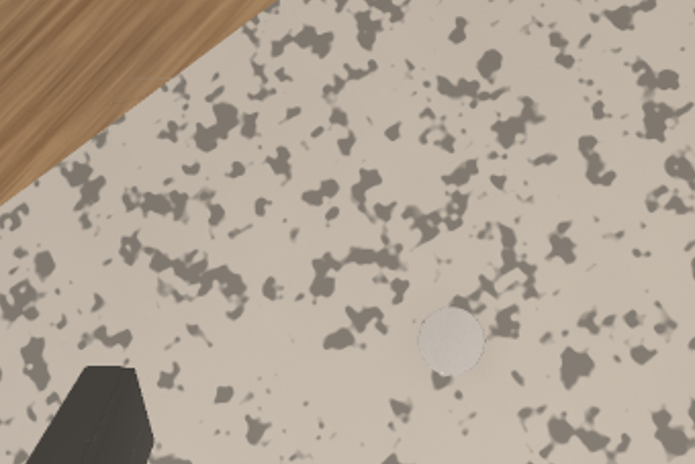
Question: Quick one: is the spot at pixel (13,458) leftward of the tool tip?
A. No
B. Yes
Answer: B

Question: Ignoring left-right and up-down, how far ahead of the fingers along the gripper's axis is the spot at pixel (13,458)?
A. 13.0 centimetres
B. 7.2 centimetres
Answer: B

